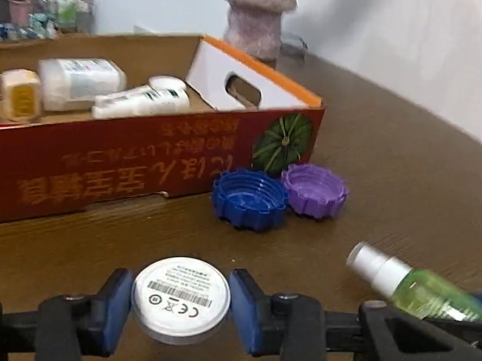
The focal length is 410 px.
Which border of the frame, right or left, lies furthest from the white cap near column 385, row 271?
left
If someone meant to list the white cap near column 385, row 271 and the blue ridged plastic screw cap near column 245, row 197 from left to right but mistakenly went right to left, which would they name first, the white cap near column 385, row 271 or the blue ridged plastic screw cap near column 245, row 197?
the white cap
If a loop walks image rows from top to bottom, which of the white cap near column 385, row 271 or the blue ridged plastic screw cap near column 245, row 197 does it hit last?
the white cap
